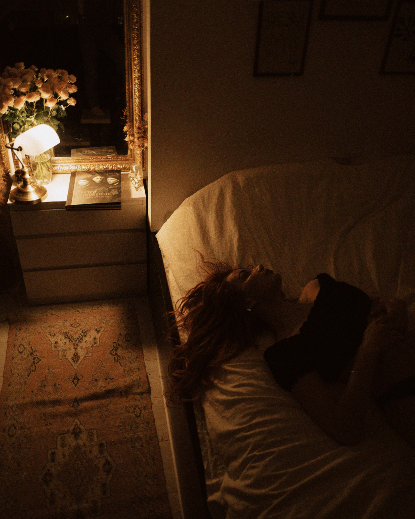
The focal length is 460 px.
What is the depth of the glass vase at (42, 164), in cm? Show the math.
Endpoints: (47, 150), (47, 184)
True span ≈ 17.9 cm
Span in pixels = 184 - 150 = 34 px
Distance from the camera = focal length × true span / span in pixels = 460 × 17.9 / 34 = 242.2 cm
